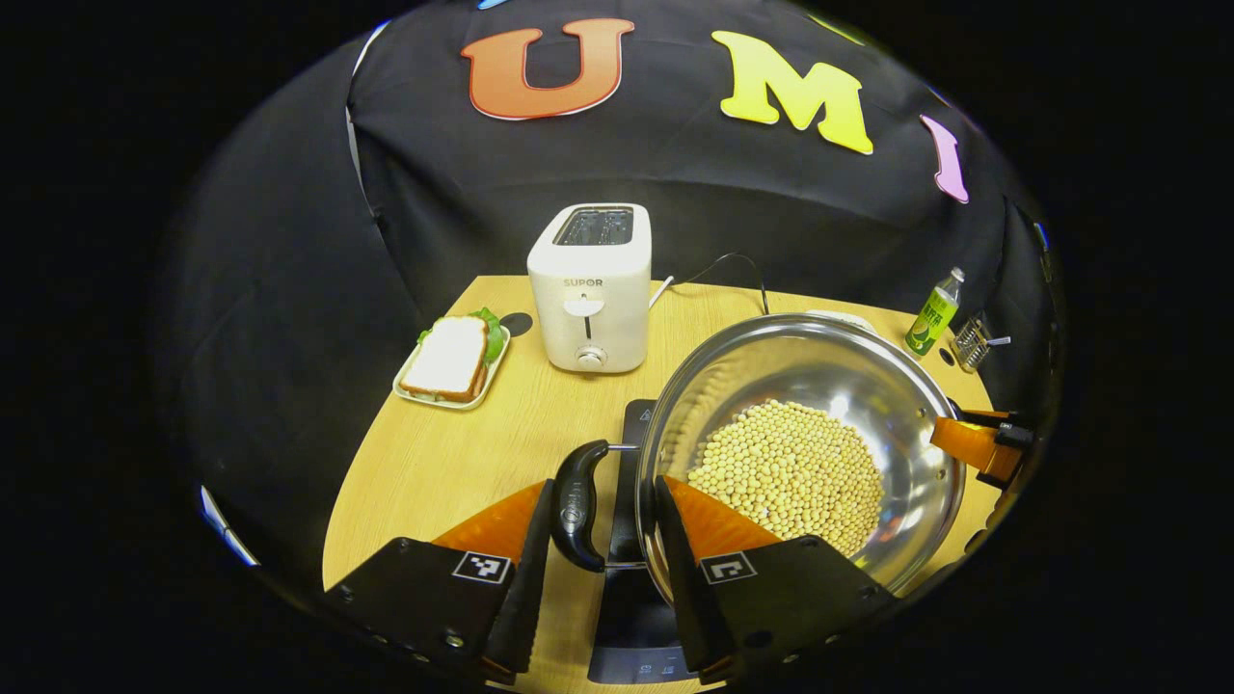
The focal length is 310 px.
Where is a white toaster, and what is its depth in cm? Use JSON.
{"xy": [588, 289], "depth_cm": 25.5}
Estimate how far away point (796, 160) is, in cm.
39.0
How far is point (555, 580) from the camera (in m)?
0.174
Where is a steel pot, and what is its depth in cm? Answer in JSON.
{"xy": [849, 365], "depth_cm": 21.3}
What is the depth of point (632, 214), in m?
0.336
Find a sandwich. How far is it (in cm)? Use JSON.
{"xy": [451, 359], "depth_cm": 30.9}
